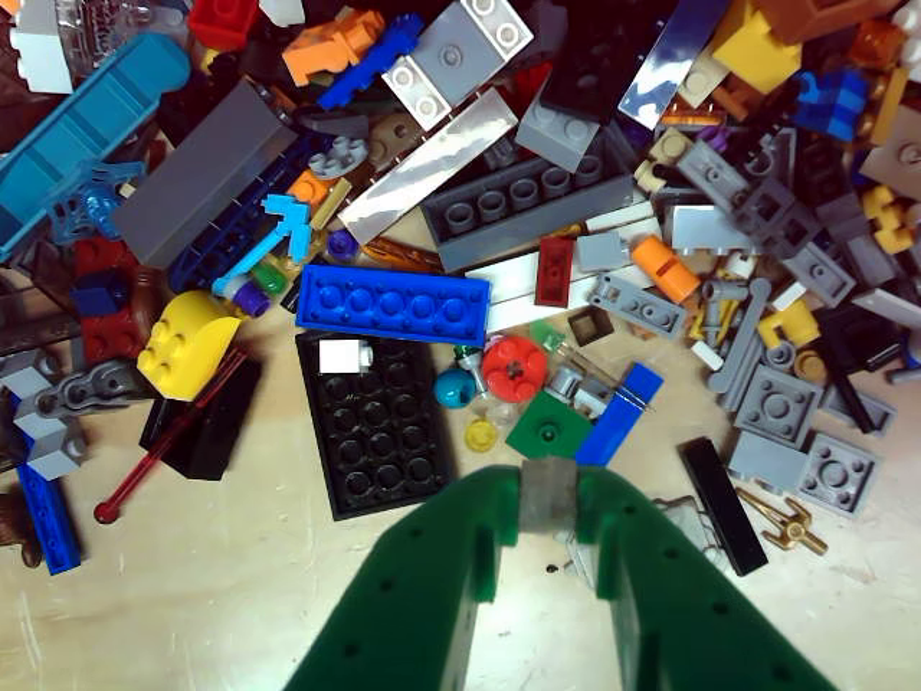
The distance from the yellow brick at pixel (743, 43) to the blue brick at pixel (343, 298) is 0.147 m.
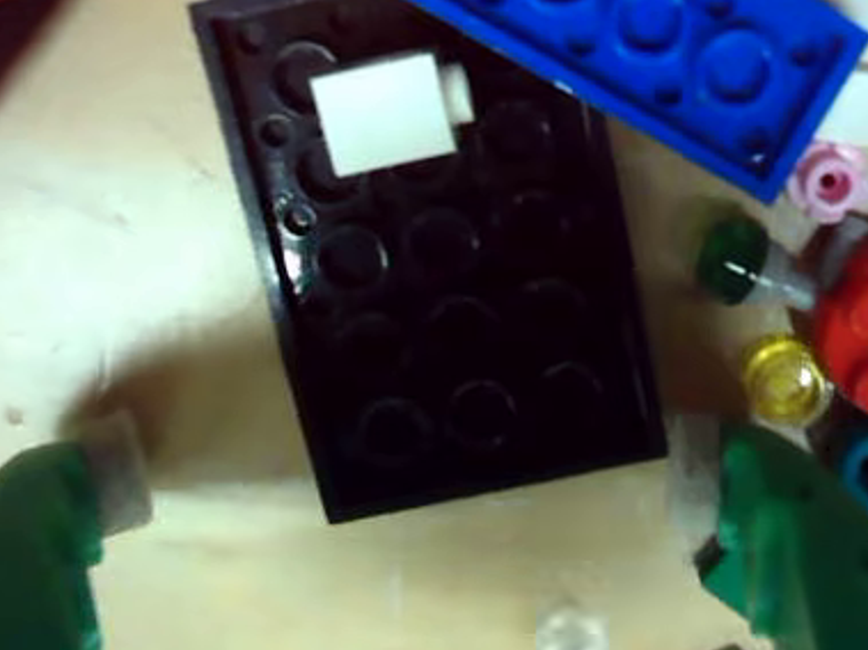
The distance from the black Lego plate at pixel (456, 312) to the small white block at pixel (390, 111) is 0.027 m.
